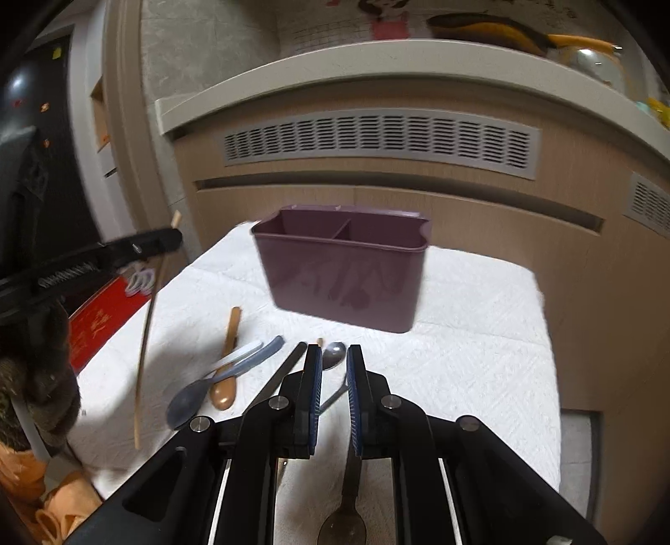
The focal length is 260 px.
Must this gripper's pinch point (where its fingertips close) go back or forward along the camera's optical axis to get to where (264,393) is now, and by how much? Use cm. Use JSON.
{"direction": "forward", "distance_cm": 9.9}

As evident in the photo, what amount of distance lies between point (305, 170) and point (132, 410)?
455 mm

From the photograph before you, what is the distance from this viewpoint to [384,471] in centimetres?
16.0

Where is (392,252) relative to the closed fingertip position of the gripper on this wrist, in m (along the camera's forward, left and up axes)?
(0.088, -0.050, 0.064)

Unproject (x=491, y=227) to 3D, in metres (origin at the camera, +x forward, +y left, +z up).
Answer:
(0.345, -0.250, 0.091)

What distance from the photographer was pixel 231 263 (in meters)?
0.429

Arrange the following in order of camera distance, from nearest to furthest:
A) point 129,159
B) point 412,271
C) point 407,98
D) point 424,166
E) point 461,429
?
point 461,429
point 412,271
point 407,98
point 424,166
point 129,159

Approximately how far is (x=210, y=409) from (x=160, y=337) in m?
0.154

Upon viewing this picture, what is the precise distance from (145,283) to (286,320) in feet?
4.906

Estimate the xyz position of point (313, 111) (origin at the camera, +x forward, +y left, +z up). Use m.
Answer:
(0.357, 0.032, 0.286)

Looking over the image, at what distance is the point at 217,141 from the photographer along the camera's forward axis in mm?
465

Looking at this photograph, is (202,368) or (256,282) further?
(256,282)

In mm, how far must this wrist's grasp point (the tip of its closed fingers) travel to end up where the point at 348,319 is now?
158

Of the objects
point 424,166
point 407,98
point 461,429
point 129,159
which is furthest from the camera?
point 129,159

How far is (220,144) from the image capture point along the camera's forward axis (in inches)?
18.44

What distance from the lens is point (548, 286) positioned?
337mm

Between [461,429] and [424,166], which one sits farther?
[424,166]

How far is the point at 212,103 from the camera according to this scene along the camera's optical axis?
0.381 meters

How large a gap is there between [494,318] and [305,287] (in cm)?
23.0

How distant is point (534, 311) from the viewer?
264 mm

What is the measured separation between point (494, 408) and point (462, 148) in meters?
0.331

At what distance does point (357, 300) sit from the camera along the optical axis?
265 millimetres

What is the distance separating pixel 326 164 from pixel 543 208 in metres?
0.368

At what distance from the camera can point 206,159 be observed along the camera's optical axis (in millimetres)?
508

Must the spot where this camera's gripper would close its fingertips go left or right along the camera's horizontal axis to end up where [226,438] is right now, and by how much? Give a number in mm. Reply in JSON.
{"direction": "left", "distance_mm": 35}

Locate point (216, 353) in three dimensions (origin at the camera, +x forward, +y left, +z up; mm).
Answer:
(273, 137, -80)

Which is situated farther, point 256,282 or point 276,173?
point 276,173
